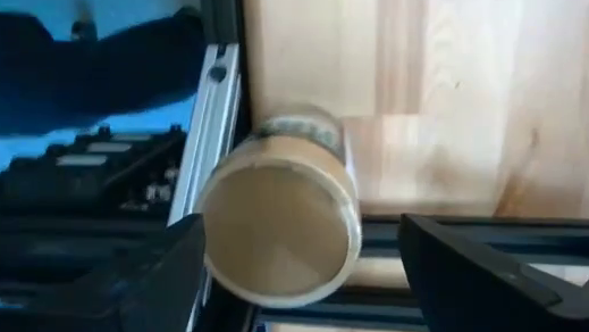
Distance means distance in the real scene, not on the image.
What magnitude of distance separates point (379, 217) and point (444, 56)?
101 mm

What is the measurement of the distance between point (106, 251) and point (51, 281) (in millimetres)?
58

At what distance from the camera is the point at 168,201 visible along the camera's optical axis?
25.2 centimetres

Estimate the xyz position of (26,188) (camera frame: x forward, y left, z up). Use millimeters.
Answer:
(261, 199, -16)

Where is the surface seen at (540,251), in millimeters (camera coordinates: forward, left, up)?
(216, -140, -49)

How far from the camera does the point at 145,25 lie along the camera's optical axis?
8.63 inches

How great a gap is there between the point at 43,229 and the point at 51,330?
0.26m

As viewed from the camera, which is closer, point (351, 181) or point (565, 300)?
point (565, 300)

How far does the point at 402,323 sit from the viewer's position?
9.50 inches

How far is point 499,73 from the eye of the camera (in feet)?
0.67

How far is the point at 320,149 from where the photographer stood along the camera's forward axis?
5.26 inches

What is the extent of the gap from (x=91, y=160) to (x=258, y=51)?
142 mm

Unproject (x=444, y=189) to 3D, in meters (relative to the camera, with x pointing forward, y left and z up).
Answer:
(0.228, -0.090, -0.014)

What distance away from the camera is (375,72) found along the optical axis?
211mm

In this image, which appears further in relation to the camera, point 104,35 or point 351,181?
point 104,35

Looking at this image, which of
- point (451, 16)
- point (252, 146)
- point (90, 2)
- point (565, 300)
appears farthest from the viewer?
point (90, 2)

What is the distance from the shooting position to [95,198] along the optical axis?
25.6cm

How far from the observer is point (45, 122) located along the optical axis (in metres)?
0.25

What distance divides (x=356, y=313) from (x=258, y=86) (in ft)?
0.52

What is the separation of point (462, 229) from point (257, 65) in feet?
0.51

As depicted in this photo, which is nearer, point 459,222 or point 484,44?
point 484,44

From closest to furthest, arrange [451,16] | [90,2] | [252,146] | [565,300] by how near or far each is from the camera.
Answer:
1. [565,300]
2. [252,146]
3. [451,16]
4. [90,2]

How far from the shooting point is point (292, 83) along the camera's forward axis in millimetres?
218
